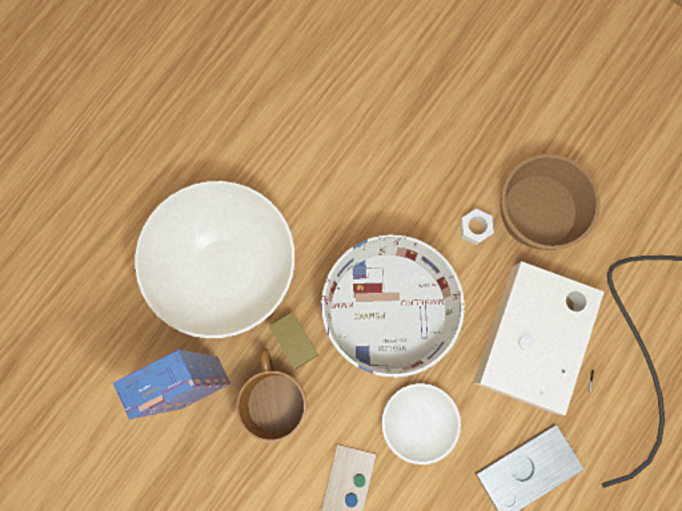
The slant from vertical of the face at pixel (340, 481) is 90 deg.
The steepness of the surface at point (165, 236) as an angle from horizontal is 59 deg.
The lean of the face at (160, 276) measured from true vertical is 33 deg.
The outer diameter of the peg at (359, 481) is 1.5 centimeters.
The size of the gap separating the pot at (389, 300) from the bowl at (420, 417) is 1.7 centimeters.
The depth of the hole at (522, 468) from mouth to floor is 1.2 centimeters.
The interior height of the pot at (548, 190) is 4.8 centimeters.
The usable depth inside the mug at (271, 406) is 7.1 centimeters.
